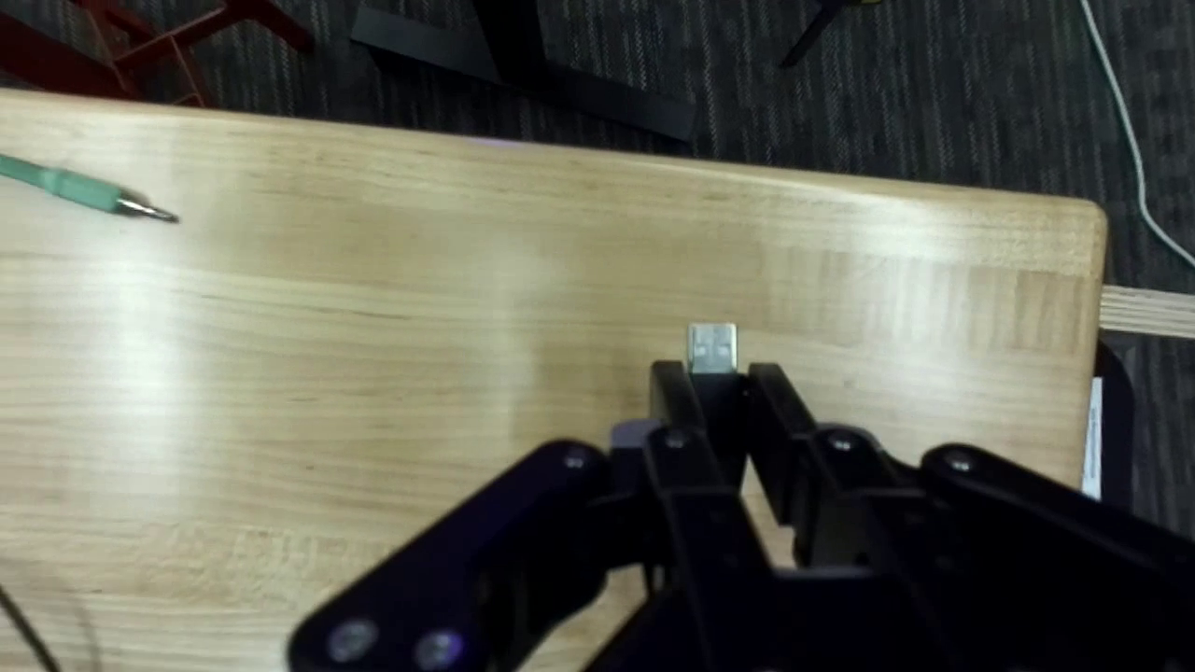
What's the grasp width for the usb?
~1.2 cm
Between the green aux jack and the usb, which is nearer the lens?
the usb
